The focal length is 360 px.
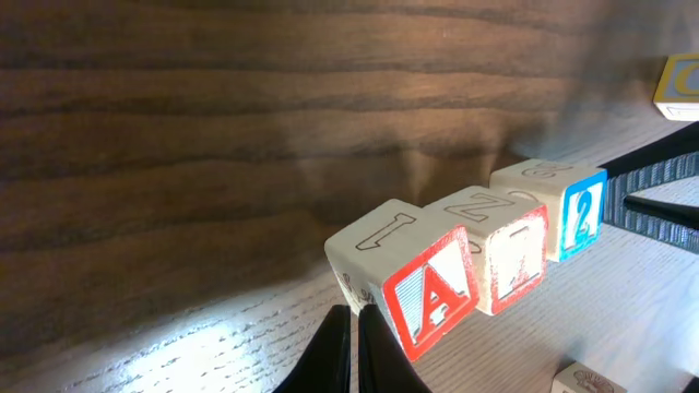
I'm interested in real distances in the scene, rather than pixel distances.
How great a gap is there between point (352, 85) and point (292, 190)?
0.035 meters

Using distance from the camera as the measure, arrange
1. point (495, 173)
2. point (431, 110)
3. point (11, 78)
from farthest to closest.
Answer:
1. point (495, 173)
2. point (431, 110)
3. point (11, 78)

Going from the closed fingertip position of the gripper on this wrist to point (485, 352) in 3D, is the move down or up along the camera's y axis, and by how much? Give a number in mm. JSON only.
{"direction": "down", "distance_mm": 42}

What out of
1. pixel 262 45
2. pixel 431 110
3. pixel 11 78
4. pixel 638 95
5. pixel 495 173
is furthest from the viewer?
pixel 638 95

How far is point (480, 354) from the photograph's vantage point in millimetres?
170

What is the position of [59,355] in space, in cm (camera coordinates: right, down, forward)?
(-6.5, 3.5, 7.8)

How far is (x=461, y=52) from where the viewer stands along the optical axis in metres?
0.121

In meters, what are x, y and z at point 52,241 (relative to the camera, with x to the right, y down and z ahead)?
(-0.062, 0.009, 0.073)

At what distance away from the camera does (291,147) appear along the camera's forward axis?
0.096m

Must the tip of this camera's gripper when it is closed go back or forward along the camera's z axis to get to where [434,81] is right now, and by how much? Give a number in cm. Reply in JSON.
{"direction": "forward", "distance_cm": 2.2}

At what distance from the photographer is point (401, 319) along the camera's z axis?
3.51 inches

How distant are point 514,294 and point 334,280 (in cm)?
5.9

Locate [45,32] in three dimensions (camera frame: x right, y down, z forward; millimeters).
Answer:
(-57, -31, 66)

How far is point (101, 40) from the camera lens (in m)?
0.070

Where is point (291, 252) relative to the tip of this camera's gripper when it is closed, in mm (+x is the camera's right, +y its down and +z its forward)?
(-17, -18, 8)

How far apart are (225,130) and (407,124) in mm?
58

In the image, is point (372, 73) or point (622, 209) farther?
point (622, 209)

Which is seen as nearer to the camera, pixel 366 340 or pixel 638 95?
pixel 366 340

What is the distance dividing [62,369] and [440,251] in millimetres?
92

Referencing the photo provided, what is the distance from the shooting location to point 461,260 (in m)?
0.096

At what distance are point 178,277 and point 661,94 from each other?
0.873 feet

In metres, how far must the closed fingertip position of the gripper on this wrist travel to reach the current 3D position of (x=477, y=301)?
0.039

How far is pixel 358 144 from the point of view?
0.353 ft

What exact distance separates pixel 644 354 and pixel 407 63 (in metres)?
0.369

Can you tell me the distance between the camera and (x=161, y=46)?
2.97 inches

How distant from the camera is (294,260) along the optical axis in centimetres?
10.4
